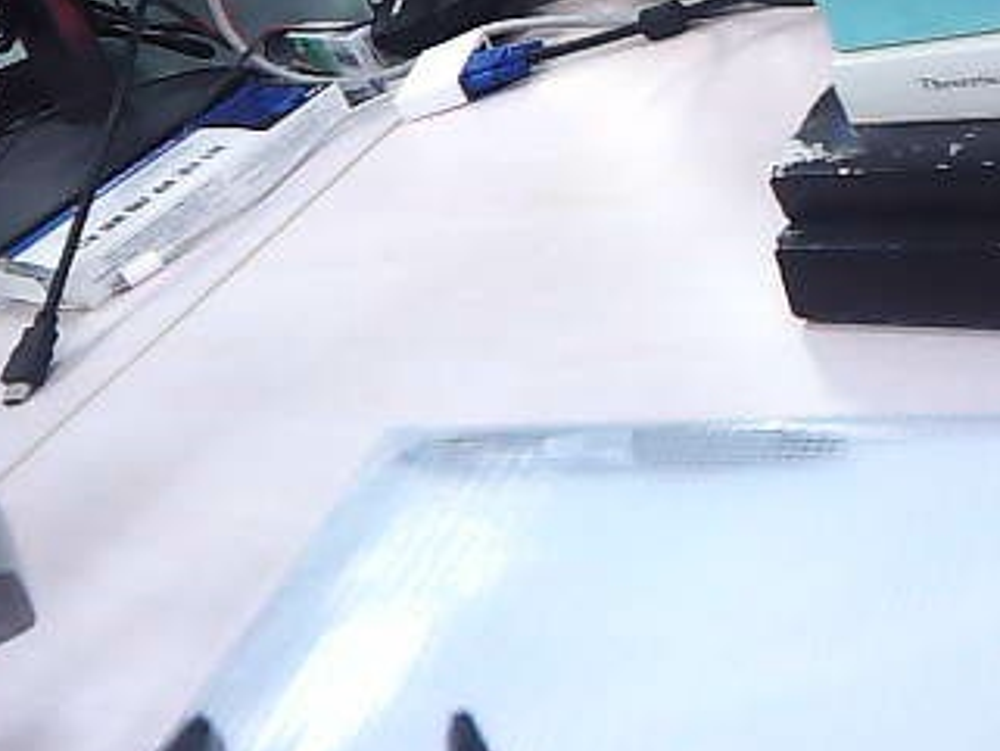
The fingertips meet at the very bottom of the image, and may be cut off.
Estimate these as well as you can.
[request] How far must I translate sideways so my jaws align with the file bag at x=895, y=690? Roughly is fine.
[reply] 95 millimetres to the right
[request] In the direction the fingers point, how far is the file bag at x=895, y=690 ahead of the jaws? Roughly is fine.
[reply] 141 millimetres
